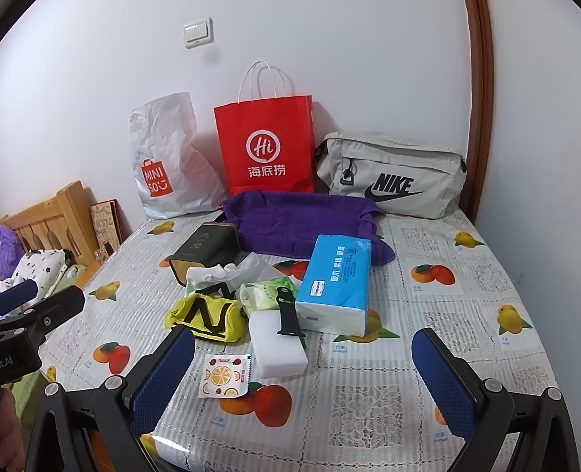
- Which has the larger distance to the camera, pixel 380,379 or pixel 493,252?
- pixel 493,252
- Looking at this photo, what's the depth of pixel 504,384, in centimetres?
- 19.6 cm
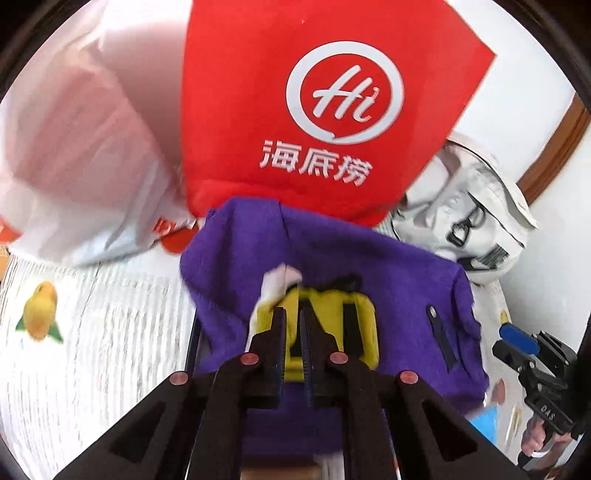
- Which has the larger distance to the camera, pixel 222,79 or pixel 274,155?
- pixel 274,155
- Looking at this photo, what's the depth of pixel 232,345, in centimetres?
- 15.4 cm
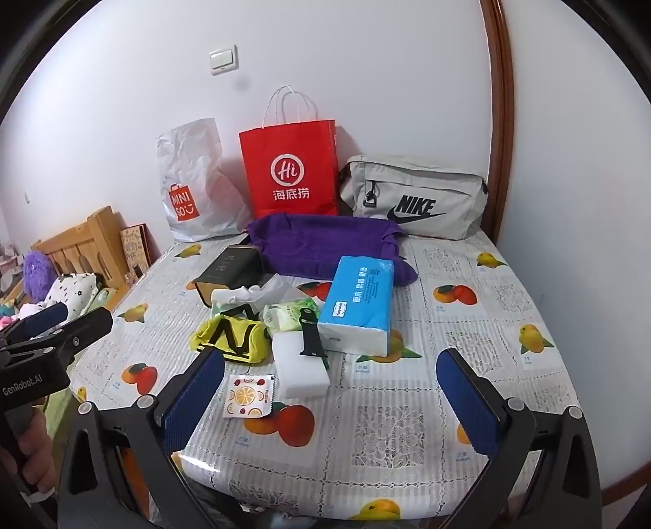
- Which has the larger distance to the camera, pixel 177,99 or pixel 143,155?
- pixel 143,155
- Looking at this photo, what's the depth of pixel 320,243, in centimetres?
- 57.2 cm
